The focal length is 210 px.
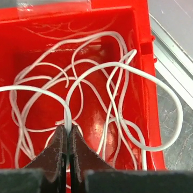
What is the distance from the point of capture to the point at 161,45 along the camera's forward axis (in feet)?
0.763

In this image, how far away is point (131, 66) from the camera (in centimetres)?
14.1

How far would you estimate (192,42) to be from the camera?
9.05 inches

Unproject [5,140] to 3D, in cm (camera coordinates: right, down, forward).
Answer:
(-7.0, 3.4, 15.5)

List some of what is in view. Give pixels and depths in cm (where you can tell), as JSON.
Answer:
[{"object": "red bin", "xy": [56, 17], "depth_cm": 13.3}, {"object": "white cables", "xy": [77, 92]}]

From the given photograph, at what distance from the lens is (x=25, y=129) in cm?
18.9

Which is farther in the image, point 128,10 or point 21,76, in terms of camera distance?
point 21,76

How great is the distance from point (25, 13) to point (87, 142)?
0.425 feet

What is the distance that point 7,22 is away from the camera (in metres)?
0.128

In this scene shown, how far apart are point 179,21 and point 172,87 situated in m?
0.066

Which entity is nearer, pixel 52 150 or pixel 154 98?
pixel 52 150

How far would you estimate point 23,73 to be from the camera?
0.640 feet

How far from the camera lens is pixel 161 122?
0.714 feet

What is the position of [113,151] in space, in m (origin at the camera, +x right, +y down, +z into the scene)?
(0.016, 0.054, 0.206)

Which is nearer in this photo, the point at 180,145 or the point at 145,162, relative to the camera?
the point at 145,162

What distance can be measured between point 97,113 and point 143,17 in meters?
0.100

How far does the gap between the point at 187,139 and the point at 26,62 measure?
177 mm

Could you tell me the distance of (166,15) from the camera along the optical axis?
0.762ft
